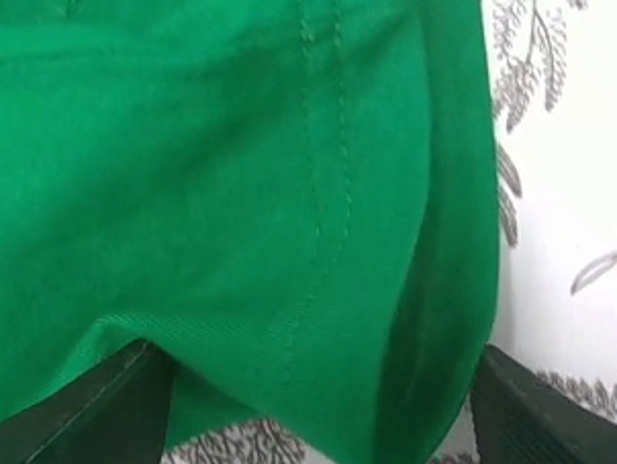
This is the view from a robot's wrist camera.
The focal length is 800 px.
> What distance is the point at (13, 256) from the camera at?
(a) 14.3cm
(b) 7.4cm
(a)
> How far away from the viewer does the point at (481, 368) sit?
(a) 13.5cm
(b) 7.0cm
(a)
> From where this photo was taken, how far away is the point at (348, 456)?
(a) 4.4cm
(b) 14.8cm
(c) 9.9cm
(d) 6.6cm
(b)
